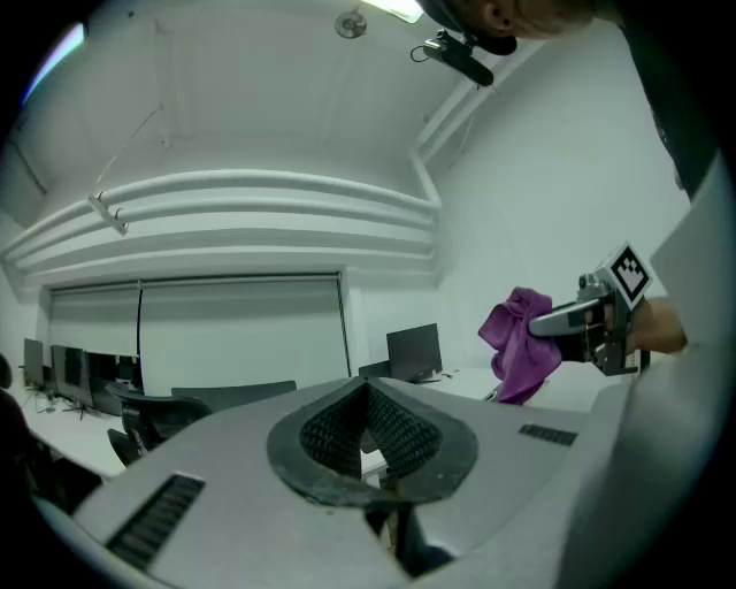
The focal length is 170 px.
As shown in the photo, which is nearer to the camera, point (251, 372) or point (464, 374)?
point (251, 372)

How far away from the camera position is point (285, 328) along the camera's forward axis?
1.260m

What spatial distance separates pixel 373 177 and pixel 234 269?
1.674 meters

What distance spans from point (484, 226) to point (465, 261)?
0.390 meters

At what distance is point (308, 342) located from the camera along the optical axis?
1.304 m

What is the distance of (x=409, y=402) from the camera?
6.8 centimetres

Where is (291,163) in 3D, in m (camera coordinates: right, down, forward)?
(-0.717, -1.243, 1.369)

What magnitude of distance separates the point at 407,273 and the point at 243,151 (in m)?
2.032

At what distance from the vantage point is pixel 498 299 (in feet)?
4.239

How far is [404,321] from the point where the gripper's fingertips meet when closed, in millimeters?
1434

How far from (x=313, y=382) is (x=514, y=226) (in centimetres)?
207.0

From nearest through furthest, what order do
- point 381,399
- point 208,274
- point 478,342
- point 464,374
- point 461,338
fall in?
point 381,399 → point 208,274 → point 464,374 → point 478,342 → point 461,338

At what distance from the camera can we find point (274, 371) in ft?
3.737

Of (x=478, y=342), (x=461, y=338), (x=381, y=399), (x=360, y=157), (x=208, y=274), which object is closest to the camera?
(x=381, y=399)

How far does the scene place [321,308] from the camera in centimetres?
141.8

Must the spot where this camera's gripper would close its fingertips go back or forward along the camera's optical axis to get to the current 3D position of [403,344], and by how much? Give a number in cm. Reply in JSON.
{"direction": "forward", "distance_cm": 103.4}

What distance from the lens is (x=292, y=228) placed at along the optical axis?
1159 millimetres

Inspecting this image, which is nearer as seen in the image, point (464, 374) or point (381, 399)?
point (381, 399)

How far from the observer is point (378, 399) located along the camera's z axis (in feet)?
0.269

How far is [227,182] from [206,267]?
0.665 m

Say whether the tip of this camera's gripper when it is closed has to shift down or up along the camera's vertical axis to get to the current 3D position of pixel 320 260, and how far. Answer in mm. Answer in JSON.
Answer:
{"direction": "up", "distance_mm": 303}

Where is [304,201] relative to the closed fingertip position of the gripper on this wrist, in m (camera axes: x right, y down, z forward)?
(-0.383, -0.605, 0.839)

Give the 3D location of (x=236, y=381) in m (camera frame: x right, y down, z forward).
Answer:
(-0.937, 0.641, 1.002)

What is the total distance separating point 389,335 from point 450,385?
2.002ft

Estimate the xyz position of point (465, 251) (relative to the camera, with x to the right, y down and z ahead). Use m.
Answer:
(0.986, -0.414, 1.568)

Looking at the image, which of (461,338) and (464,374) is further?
(461,338)

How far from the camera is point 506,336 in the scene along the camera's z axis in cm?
23.8
